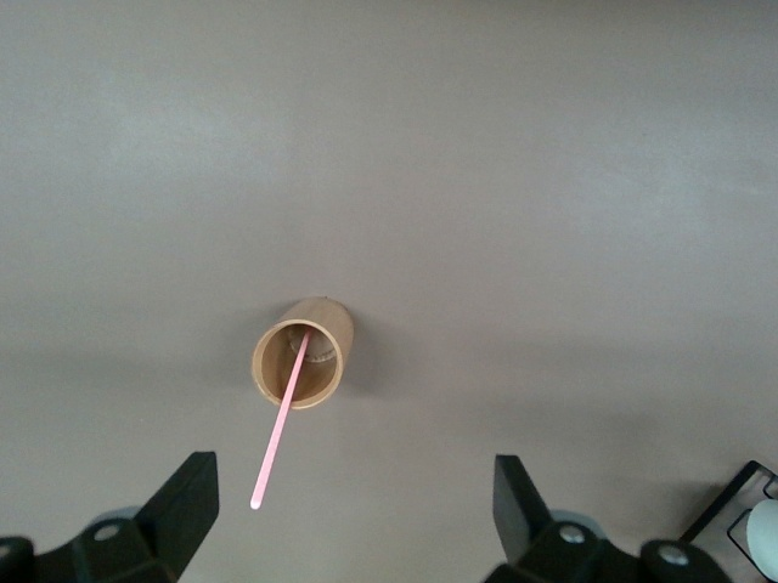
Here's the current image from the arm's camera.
If you pan a magnifier upward starting at the photo's bottom edge, which of the tan cup at pixel [322, 315] or the pink chopstick at pixel [265, 468] does it pass over first?
1) the pink chopstick
2) the tan cup
1
If the pink chopstick at pixel [265, 468] slid a bit rightward in the camera's view, would the room between it and the gripper become larger or smaller?
1) larger
2) smaller
2
Viewed upside down, would the tan cup at pixel [322, 315] look higher in the photo than the pink chopstick at pixel [265, 468]?
1) no
2) yes
1
